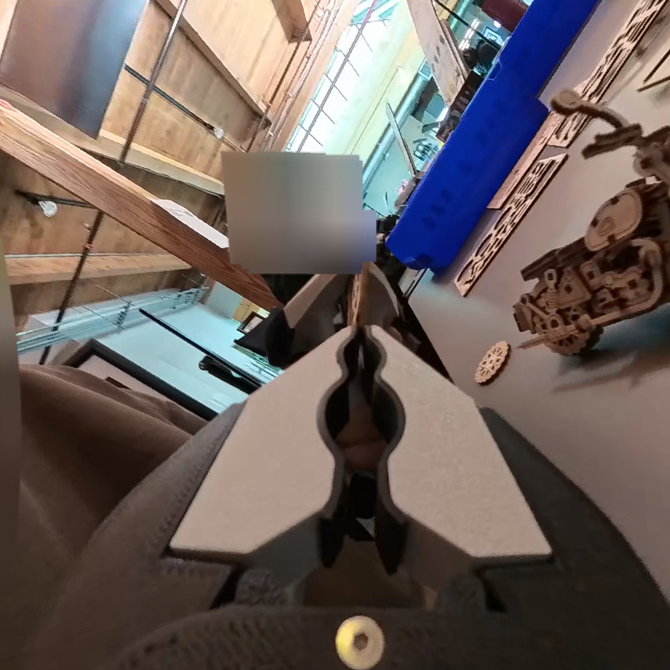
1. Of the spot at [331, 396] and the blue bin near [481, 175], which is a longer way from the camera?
blue bin near [481, 175]
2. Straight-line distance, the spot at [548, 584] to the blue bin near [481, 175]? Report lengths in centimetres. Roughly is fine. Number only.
64
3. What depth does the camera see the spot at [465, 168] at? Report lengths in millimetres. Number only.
602
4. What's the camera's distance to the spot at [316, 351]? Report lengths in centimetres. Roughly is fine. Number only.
12
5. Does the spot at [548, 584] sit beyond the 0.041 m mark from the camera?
yes
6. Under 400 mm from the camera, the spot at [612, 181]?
yes
